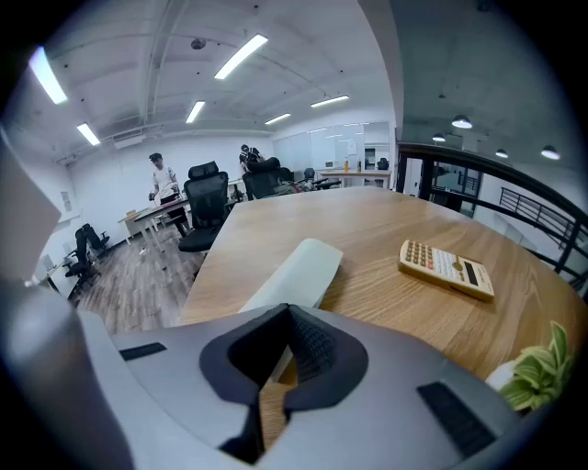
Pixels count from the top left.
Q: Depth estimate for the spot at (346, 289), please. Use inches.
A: 6.0 inches
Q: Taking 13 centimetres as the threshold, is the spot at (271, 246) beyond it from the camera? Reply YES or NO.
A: YES
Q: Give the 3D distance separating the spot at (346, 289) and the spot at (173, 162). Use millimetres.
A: 5724 millimetres
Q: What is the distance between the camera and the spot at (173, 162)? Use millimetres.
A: 3414 millimetres
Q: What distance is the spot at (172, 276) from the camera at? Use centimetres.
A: 137.7 centimetres
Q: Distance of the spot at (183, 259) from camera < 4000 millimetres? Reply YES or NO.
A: YES
